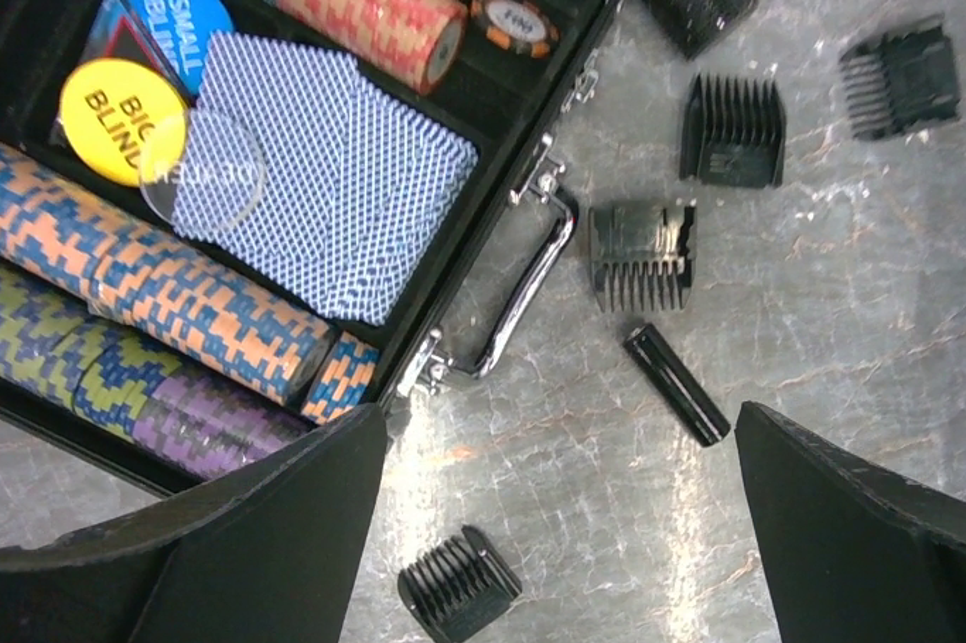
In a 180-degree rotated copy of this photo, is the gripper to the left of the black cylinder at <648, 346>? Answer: no
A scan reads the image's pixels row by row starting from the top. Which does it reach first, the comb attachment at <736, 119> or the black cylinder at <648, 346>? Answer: the comb attachment
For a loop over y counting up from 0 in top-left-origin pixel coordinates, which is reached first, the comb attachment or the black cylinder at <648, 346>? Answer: the comb attachment
